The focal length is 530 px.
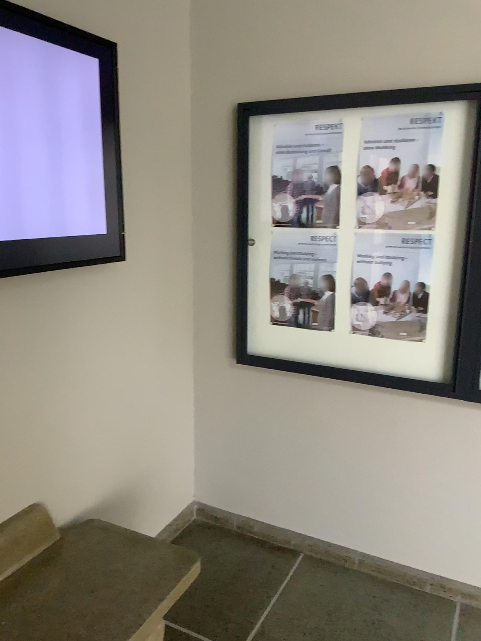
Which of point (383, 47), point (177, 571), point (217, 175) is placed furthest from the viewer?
point (217, 175)

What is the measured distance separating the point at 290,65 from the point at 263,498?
194cm

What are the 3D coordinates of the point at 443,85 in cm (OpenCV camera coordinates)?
(72, -81, 188)

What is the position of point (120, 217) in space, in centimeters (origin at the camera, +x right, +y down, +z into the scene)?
(-45, -36, 202)

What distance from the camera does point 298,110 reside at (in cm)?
213

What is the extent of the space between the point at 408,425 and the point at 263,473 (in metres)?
0.75

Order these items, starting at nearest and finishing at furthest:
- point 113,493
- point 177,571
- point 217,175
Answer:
1. point 177,571
2. point 113,493
3. point 217,175

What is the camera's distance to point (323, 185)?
7.08 feet

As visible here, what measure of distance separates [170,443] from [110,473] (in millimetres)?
433

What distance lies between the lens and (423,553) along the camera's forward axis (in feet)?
7.41

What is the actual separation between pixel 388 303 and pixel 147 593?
135 centimetres

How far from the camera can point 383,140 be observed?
2014mm

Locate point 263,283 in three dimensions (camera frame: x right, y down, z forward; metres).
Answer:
(0.10, -0.13, 2.34)

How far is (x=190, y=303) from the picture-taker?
2.49 meters

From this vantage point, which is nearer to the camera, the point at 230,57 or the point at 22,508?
the point at 22,508

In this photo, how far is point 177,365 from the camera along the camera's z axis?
2.52 m

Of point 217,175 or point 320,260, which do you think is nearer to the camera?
point 320,260

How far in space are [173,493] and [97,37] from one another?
6.56 feet

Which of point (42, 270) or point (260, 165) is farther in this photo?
point (260, 165)

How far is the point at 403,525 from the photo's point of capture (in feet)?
7.48

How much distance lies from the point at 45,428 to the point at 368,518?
143 centimetres

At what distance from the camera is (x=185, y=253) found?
2439mm

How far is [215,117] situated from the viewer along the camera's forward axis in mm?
2322
